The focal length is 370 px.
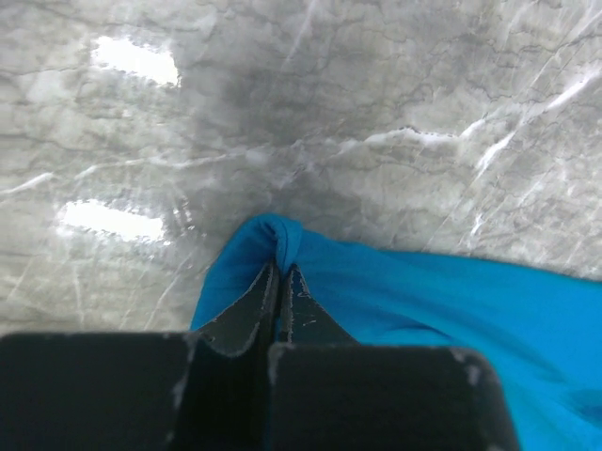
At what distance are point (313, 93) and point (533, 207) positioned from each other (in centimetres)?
11.9

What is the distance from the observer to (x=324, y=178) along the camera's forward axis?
147mm

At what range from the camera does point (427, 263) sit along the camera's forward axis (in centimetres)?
17.0

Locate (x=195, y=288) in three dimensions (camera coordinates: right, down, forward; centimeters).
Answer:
(-4.4, 2.5, 15.3)

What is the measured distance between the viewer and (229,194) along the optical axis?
14.2 cm

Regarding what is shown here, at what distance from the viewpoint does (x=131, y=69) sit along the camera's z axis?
0.120 meters

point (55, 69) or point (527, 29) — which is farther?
point (527, 29)

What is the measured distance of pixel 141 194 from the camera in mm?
135

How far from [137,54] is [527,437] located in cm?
29.4

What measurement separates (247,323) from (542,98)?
0.501 ft

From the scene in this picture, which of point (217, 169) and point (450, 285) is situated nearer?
point (217, 169)

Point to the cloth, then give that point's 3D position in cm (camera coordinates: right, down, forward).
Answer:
(283, 240), at (-0.6, 0.5, 14.4)

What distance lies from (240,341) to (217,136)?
0.084 m

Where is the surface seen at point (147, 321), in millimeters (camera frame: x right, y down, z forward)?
(-64, 40, 154)

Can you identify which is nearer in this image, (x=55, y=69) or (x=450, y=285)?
(x=55, y=69)

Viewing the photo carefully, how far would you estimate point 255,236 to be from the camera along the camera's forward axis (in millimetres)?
146

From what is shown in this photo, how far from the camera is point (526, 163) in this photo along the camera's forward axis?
6.40 inches

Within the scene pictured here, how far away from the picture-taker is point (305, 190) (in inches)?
5.79
